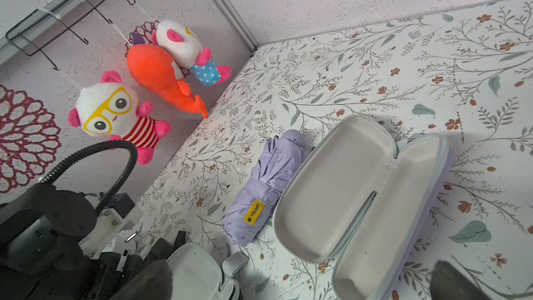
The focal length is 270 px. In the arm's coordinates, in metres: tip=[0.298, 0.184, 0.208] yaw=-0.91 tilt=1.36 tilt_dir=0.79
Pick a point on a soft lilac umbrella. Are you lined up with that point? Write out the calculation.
Soft lilac umbrella: pixel (284, 153)
Spot straight below the gripper: below the picture
Offset right in the picture ≈ -0.118 m
Offset up in the picture ≈ 0.236 m
Picture right, in the arm's axes = (cos(yaw), sin(yaw)) = (cos(-0.91), sin(-0.91)) = (0.614, -0.790)
Picture up, in the arm's axes = (-sin(yaw), cos(yaw)) = (0.790, 0.614)
Move = offset right · picture right + offset up · picture up = -0.118 · (0.614, -0.790) + 0.236 · (0.790, 0.614) = (0.114, 0.238) m
Target = tip + move = (0.298, 0.184) + (0.114, 0.238) = (0.412, 0.422) m
Length of the move = √(0.114² + 0.238²) = 0.264 m
Lined up (within 0.02 m)? 0.264 ≥ 0.02, so no
